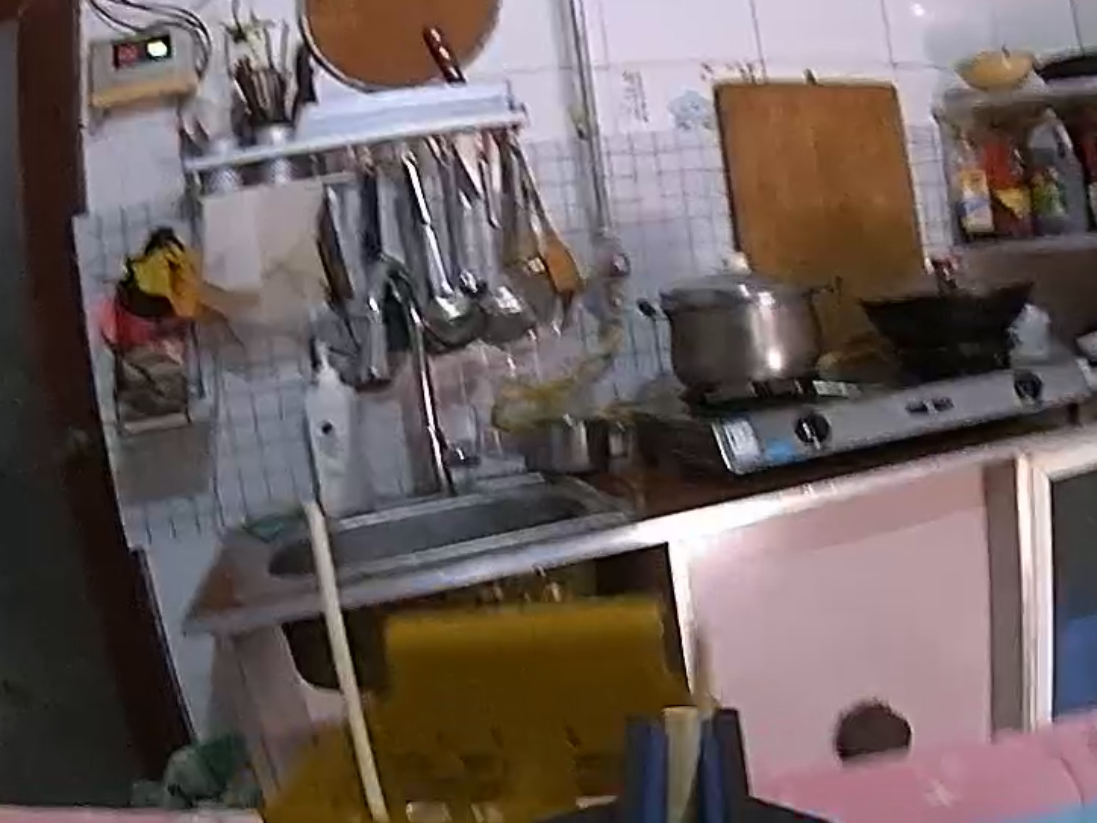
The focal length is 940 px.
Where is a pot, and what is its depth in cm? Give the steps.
Pixel: (744, 329)
Edge pixels: (670, 339), (813, 309)
Span in pixels = sqrt((813 - 670)**2 + (339 - 309)**2) = 146 px
Actual span ~ 22.7 cm
Distance from the camera = focal length * actual span / span in pixels = 940 * 22.7 / 146 = 146.2 cm
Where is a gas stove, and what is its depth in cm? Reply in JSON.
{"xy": [837, 419], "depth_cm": 135.0}
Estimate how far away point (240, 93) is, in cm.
138.0
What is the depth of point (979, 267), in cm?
197.3
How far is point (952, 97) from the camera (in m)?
1.907
